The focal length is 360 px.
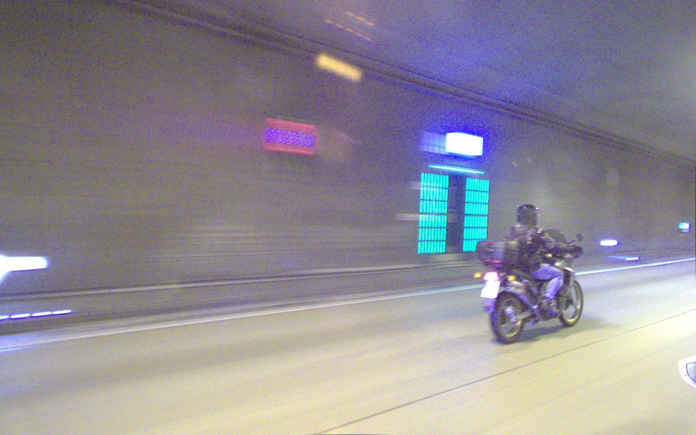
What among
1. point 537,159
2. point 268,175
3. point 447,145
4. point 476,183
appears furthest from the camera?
point 537,159

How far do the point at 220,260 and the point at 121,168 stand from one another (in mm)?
2280

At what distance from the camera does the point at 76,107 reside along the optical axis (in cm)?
568

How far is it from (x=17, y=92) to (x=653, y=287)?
12686mm

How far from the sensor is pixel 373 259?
890 centimetres

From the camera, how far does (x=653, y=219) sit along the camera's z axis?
1896 cm

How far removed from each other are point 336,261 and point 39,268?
17.4ft

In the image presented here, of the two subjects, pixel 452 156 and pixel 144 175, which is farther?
pixel 452 156

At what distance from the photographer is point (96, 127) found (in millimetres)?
5757

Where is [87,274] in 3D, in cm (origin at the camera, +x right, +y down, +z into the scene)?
(-432, 85, 586)

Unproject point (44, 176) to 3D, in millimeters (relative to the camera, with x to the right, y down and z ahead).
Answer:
(-4696, -638, 5470)

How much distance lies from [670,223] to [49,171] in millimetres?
27552

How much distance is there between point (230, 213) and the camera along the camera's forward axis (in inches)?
276

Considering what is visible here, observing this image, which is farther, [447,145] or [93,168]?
[447,145]

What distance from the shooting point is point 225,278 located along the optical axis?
277 inches

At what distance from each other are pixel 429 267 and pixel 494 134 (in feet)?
29.1

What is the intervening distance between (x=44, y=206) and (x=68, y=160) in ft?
2.52

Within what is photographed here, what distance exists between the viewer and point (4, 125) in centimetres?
525

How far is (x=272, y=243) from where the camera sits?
296 inches

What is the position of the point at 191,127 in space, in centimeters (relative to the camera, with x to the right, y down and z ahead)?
(-293, -163, 657)

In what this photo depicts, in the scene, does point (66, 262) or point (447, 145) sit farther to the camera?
point (447, 145)

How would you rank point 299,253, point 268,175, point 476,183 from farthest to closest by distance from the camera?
point 476,183 > point 299,253 > point 268,175

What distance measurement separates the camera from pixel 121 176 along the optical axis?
19.8 feet
